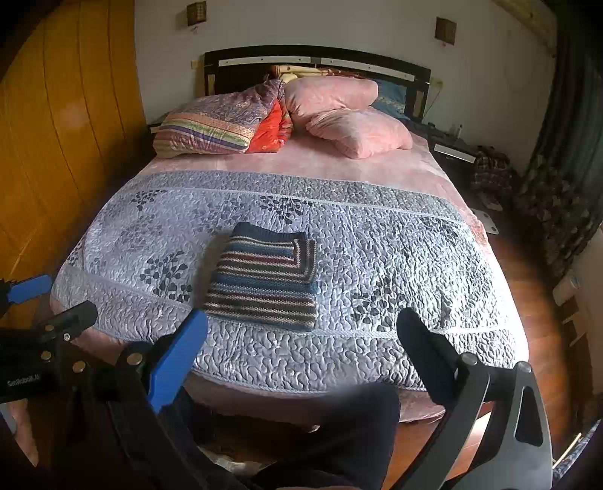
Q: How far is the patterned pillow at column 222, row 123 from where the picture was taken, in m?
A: The depth is 0.887 m.
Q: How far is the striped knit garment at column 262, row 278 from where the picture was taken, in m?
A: The depth is 0.611 m.
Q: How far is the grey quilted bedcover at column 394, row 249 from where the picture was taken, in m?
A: The depth is 0.718 m.
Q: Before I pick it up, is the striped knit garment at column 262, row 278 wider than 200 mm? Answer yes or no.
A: yes
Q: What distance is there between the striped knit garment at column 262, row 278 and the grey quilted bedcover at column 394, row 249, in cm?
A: I get 42.9 cm.
